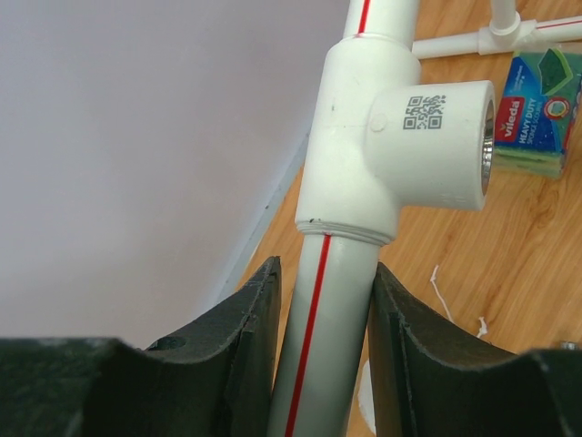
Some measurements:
> How far away from the viewer does the point at [6, 221] sit?
Around 40.7 centimetres
> From the camera, how far is the point at [145, 281]?
Around 55.4 centimetres
> Which is closer to where the photo was taken from, the point at [499, 142] or the point at [84, 310]?
The point at [499, 142]
> Is the point at [563, 246] located more distant from the camera compared to the point at [144, 178]?
No
> Would you say the point at [565, 176] lies more than 20 centimetres from where the camera is?
Yes
